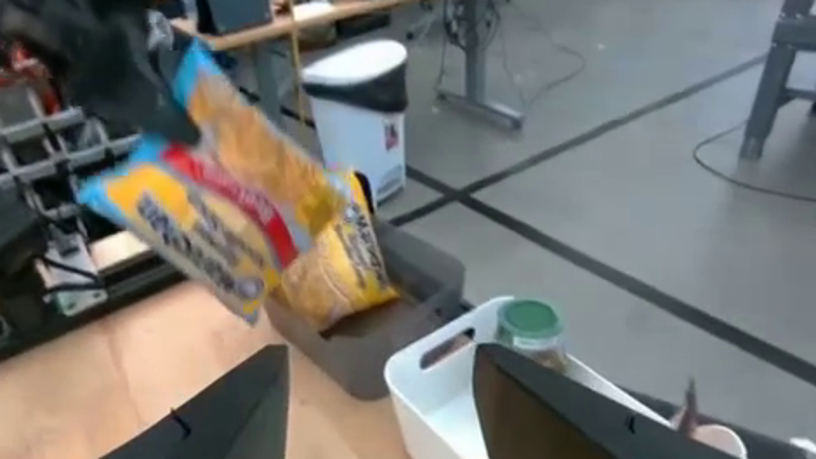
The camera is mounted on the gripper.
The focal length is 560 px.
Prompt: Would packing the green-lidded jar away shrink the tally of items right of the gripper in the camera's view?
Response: yes

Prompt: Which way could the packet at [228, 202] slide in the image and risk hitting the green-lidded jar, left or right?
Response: right

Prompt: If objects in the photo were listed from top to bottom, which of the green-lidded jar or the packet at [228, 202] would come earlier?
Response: the packet

